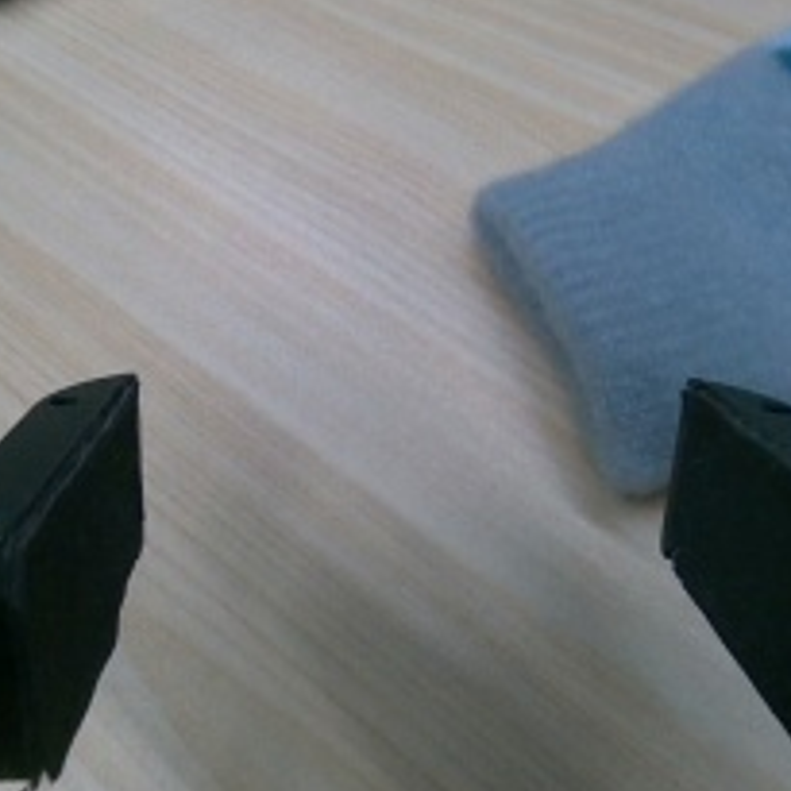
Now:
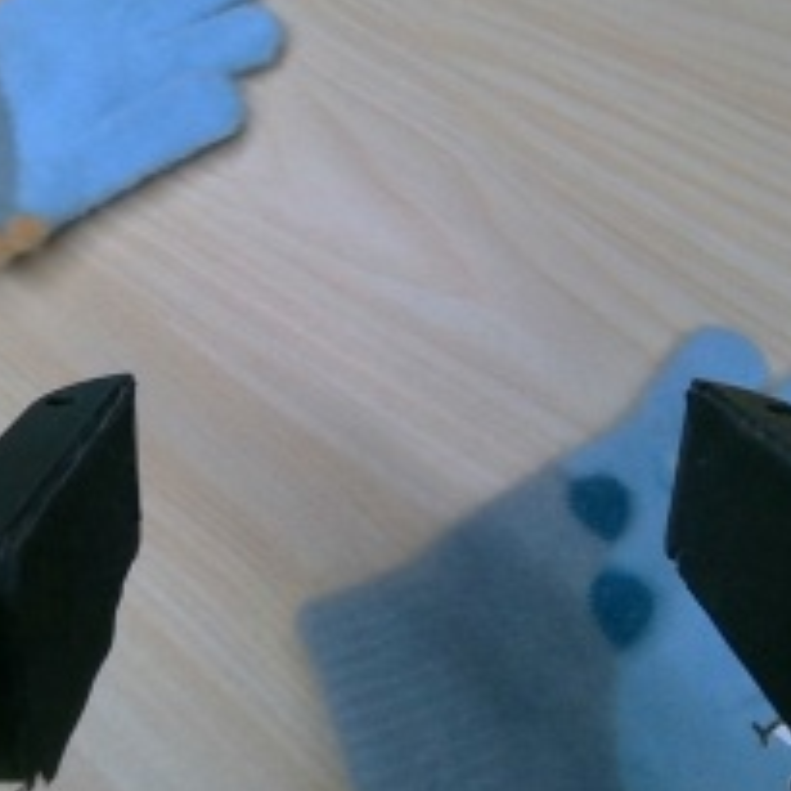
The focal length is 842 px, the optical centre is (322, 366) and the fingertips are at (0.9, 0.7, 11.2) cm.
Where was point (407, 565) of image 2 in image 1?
[603, 142]
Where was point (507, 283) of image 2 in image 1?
out of view
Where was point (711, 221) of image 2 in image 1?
out of view
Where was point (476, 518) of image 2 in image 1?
[670, 101]
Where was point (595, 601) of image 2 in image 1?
out of view
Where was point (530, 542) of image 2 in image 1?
[741, 109]
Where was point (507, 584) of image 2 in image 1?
[720, 147]
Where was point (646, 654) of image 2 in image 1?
out of view
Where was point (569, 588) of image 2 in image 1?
out of view
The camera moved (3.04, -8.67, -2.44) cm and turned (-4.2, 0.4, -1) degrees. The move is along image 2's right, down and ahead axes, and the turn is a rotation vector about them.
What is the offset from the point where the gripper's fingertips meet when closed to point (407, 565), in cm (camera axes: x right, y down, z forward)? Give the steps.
Same point in image 1: (603, 142)
Lens distortion: small
Corrected for the turn = (603, 142) rotated by (4.2, -0.4, 1) degrees = (607, 80)
Disparity in y = 80 - 565 = -485 px
Pixels from centre = 80 - 366 = -286 px
Depth = (focal length × move down - pixels from centre × move ahead) / disparity = (842 × (-8.67) - (-286) × (-2.44)) / (-485) = (-7300.14 - 697.84) / (-485) = -7997.98 / (-485) = 16.5 cm
Right of the camera = (x - centre x) × depth / focal length = (407 - 322) × 16.5 / 842 = 1.7 cm
Down from the camera = (y - centre y) × depth / focal length = (565 - 366) × 16.5 / 842 = 3.9 cm
From the fingertips = (right, down, depth) - fingertips = (1.7, 3.9, 16.5) - (0.9, 0.7, 11.2) = (0.8, 3.2, 5.3) cm
Between the fingers? no
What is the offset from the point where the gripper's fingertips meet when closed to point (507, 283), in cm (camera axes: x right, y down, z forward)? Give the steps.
Same point in image 1: out of view, so can't triangulate
Estimated depth ≈ 19.8 cm
Right of the camera = (x - centre x) × depth / focal length = (507 - 322) × 19.8 / 842 = 4.4 cm
Down from the camera = (y - centre y) × depth / focal length = (283 - 366) × 19.8 / 842 = -2.0 cm
From the fingertips = (right, down, depth) - fingertips = (4.4, -2.0, 19.8) - (0.9, 0.7, 11.2) = (3.5, -2.7, 8.6) cm
Between the fingers? no
